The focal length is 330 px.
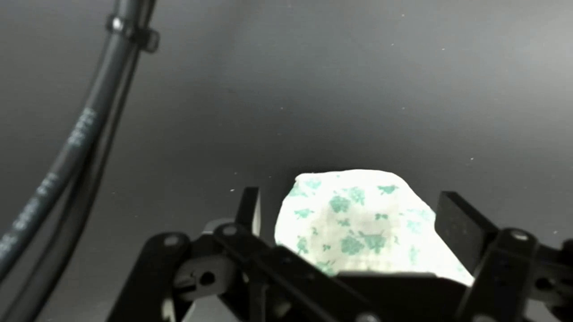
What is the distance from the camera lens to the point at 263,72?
206 millimetres

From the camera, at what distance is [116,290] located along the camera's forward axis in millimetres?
257

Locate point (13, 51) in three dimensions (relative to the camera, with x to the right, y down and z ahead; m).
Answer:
(-0.159, -0.064, 0.190)

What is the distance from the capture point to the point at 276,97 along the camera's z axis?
0.21 m

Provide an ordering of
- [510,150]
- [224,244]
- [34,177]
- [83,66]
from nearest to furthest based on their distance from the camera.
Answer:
[224,244] → [83,66] → [34,177] → [510,150]

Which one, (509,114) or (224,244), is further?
(509,114)

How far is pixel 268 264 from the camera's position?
90mm

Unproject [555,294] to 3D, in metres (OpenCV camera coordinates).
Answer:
(0.092, 0.046, 0.113)

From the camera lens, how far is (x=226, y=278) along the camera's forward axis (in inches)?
4.55

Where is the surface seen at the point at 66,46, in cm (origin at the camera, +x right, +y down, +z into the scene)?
(-12.9, -6.8, 19.1)

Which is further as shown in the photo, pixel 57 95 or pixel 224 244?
pixel 57 95

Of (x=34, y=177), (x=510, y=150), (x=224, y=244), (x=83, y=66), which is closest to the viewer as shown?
(x=224, y=244)

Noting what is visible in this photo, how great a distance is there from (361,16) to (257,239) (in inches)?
6.11

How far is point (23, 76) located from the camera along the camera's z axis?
0.641 ft

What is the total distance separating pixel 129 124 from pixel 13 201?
9.8 centimetres

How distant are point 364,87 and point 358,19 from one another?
41mm

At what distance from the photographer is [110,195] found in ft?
0.74

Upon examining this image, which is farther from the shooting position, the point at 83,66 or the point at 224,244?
the point at 83,66

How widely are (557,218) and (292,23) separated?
261 millimetres

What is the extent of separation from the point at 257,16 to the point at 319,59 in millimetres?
45

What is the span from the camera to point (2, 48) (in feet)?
0.62

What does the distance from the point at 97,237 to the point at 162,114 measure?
0.11 meters

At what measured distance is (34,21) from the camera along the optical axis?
18.6cm
